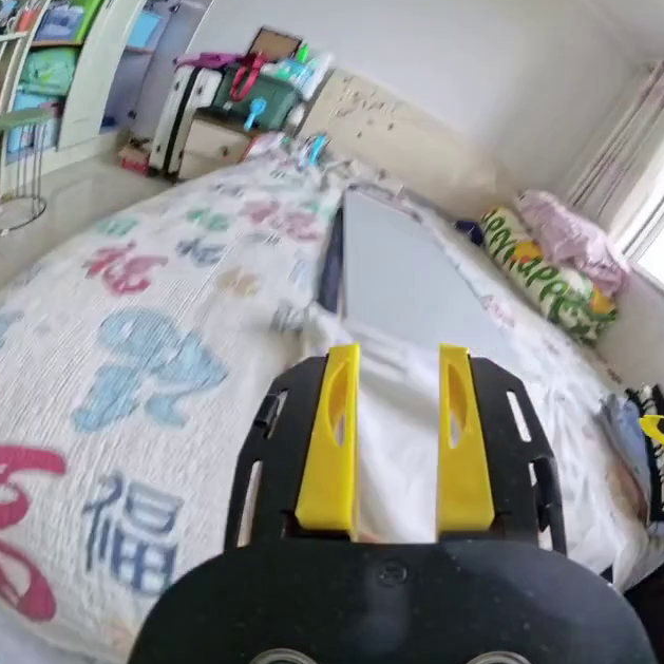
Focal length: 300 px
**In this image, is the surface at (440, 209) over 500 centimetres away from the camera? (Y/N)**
N

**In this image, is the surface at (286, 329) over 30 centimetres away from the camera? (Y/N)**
Y

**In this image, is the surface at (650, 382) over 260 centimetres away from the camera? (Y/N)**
N

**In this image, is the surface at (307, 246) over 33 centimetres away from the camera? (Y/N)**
Y

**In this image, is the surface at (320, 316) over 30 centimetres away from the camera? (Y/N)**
Y

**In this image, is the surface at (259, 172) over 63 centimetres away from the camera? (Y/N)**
Y

